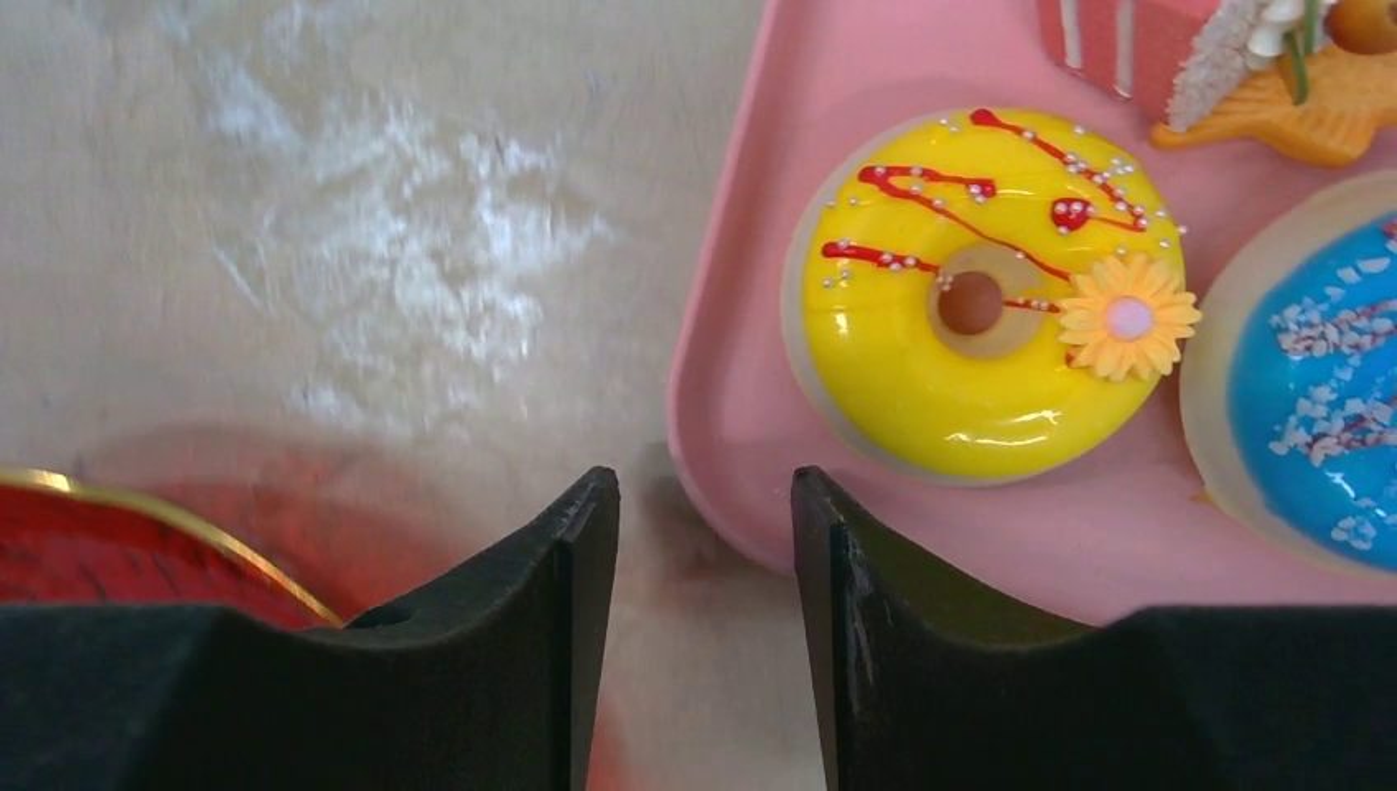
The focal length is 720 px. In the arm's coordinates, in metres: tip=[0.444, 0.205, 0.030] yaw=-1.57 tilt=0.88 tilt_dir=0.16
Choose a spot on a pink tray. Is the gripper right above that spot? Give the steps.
Pink tray: at (1093, 539)
Where the gripper would land: (708, 477)
Error right in the image ≈ 0.079 m
Error up in the image ≈ -0.012 m
Image right, in the arm's axes = (cos(yaw), sin(yaw)) = (cos(-1.57), sin(-1.57)) = (0.001, -1.000)
Image up, in the arm's axes = (-sin(yaw), cos(yaw)) = (1.000, 0.001)
Move = error right × image right + error up × image up = 0.079 × (0.001, -1.000) + (-0.012) × (1.000, 0.001) = (-0.012, -0.079) m
Goal = tip + move = (0.444, 0.205) + (-0.012, -0.079) = (0.432, 0.126) m
Length of the move = √((-0.012)² + (-0.079)²) = 0.080 m
Lined up (within 0.02 m)? 0.080 ≥ 0.02, so no
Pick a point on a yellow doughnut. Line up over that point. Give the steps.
Yellow doughnut: at (987, 196)
Where the gripper would land: (708, 477)
Error right in the image ≈ 0.052 m
Error up in the image ≈ 0.051 m
Image right, in the arm's axes = (cos(yaw), sin(yaw)) = (cos(-1.57), sin(-1.57)) = (0.001, -1.000)
Image up, in the arm's axes = (-sin(yaw), cos(yaw)) = (1.000, 0.001)
Move = error right × image right + error up × image up = 0.052 × (0.001, -1.000) + 0.051 × (1.000, 0.001) = (0.051, -0.052) m
Goal = tip + move = (0.444, 0.205) + (0.051, -0.052) = (0.495, 0.153) m
Length of the move = √(0.051² + (-0.052)²) = 0.073 m
Lined up to begin with (within 0.02 m)? 0.073 ≥ 0.02, so no
